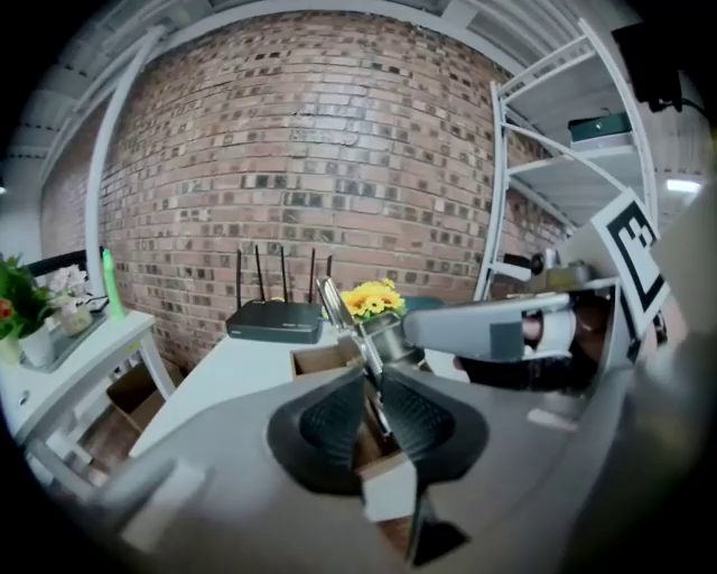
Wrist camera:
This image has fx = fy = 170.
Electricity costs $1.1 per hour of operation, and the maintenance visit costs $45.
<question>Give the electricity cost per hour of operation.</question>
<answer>Electricity costs $1.1 per hour of operation.</answer>
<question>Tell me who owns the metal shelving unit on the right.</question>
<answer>Can't tell from the photo.</answer>
<question>Compared with the container at 319,360, is pixel 412,161 farther from the camera? Return a boolean.</question>
<answer>True</answer>
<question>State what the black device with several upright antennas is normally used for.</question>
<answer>It is normally used to provide a wireless internet connection.</answer>
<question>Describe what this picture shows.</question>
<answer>A fisheye view shows black gripper fingers in front of a white table with a black router and yellow flowers, with a brick wall behind and a white shelf to the right.</answer>
